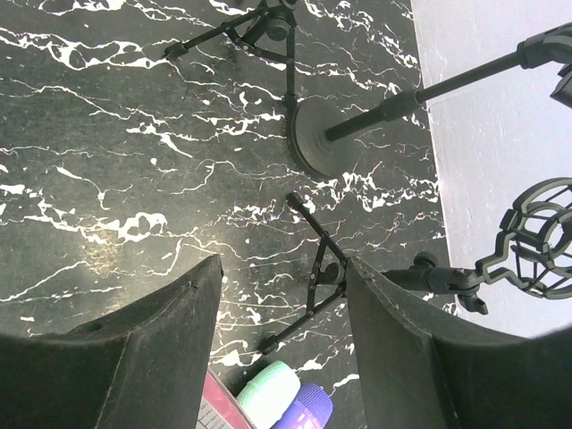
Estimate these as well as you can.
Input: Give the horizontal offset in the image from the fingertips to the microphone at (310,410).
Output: My estimate is 2.6 cm right.
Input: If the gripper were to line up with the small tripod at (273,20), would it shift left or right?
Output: I'd say left.
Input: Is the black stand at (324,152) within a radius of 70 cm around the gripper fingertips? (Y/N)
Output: Y
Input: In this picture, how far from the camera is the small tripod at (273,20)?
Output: Maybe 32.8 cm.
